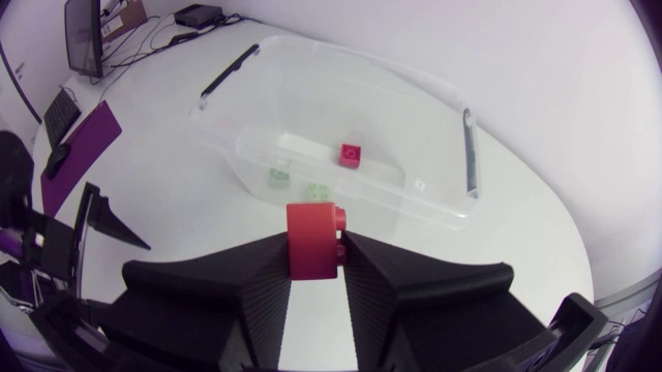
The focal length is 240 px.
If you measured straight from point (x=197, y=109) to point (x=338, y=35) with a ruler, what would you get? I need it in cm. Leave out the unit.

51.5

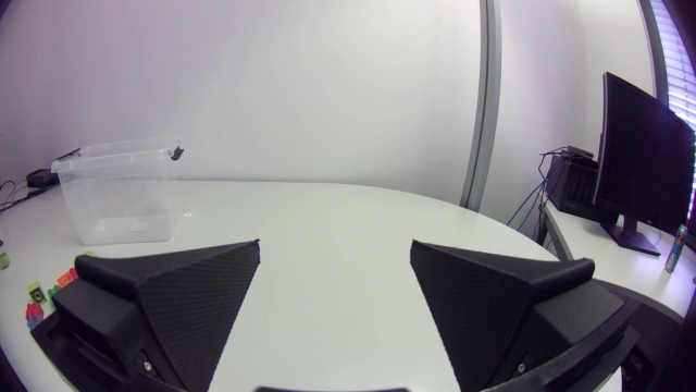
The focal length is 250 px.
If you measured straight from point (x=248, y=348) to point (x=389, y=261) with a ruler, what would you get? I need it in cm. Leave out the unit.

27.2

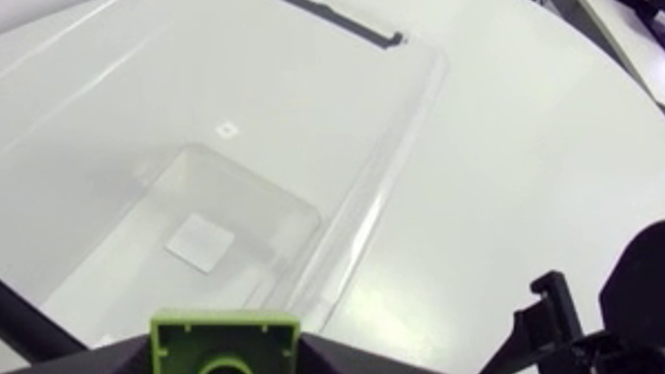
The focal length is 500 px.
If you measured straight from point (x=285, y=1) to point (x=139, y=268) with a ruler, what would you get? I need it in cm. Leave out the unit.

22.1

